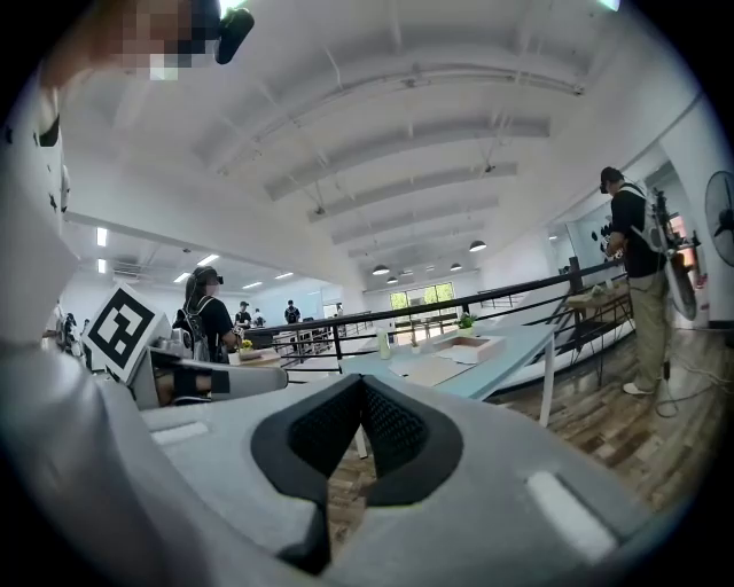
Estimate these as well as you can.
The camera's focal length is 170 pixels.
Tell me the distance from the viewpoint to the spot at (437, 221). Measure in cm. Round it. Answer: It's 509 centimeters away.
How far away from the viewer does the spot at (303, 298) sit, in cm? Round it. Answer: I'd estimate 550 centimeters.
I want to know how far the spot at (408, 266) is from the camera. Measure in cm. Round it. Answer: Somewhere near 626 centimeters.
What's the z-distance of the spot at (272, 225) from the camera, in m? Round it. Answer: Estimated at 3.18 meters.
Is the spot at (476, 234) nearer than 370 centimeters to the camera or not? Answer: No
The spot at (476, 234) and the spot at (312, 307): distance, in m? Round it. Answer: approx 6.36 meters
